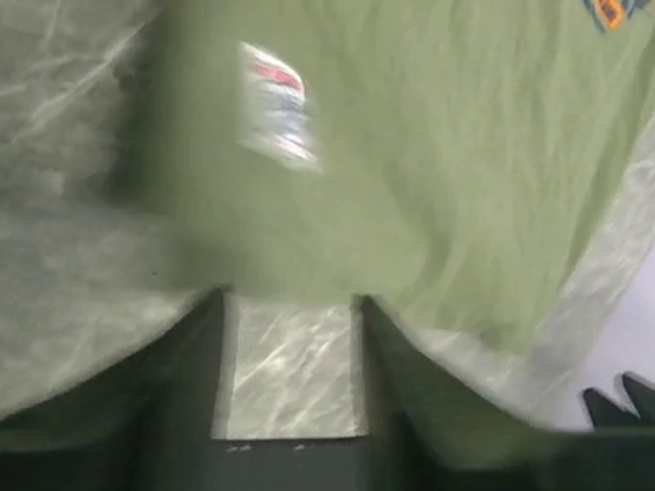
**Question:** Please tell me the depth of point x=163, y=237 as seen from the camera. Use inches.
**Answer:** 9.8 inches

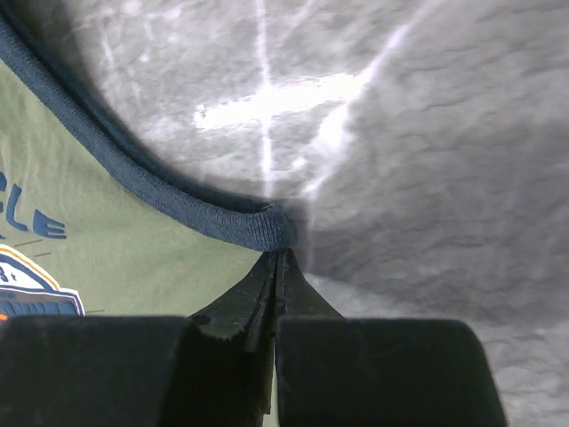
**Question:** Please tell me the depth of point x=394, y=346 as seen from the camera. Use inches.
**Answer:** 1.3 inches

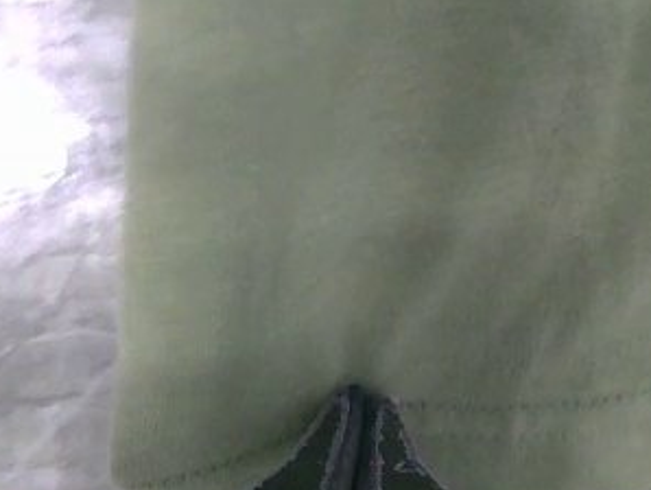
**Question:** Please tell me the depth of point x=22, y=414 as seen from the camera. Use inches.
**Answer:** 5.7 inches

